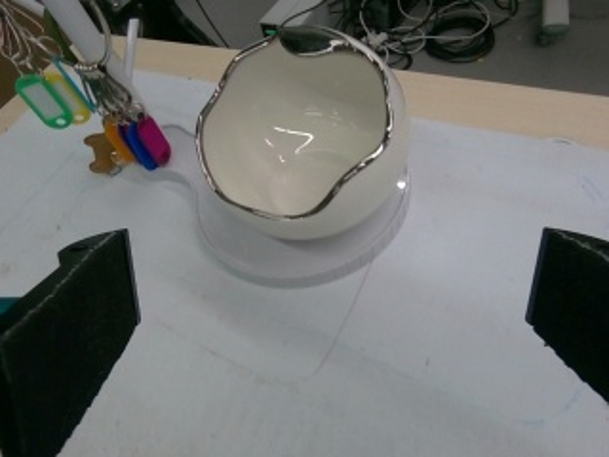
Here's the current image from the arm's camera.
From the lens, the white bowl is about 31 centimeters away.
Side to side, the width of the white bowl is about 12 centimeters.
